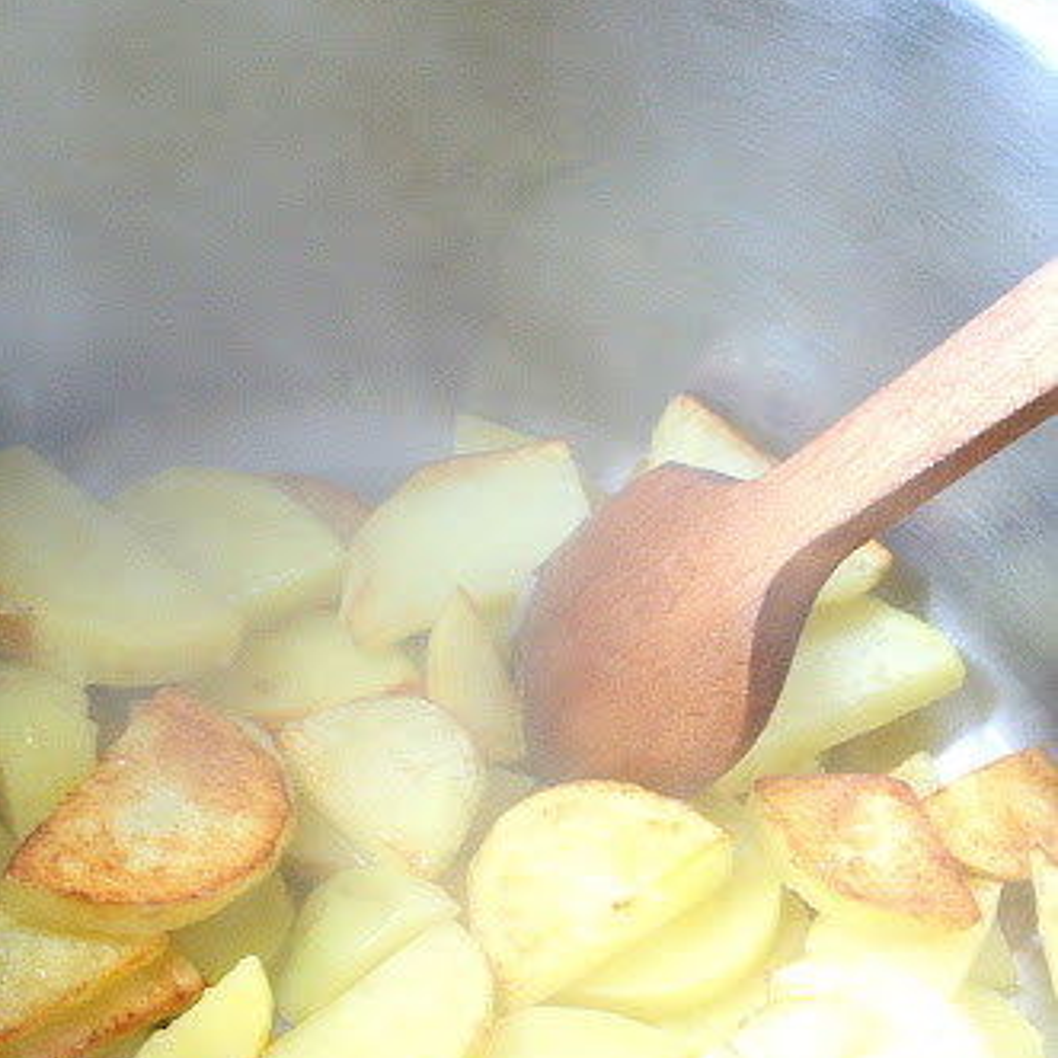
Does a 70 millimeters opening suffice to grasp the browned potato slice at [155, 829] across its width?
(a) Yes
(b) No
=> (a)
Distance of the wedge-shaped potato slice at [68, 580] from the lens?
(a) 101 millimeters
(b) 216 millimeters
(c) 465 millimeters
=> (c)
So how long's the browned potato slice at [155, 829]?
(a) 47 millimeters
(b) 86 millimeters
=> (a)
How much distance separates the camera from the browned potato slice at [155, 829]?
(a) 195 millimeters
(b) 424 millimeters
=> (b)
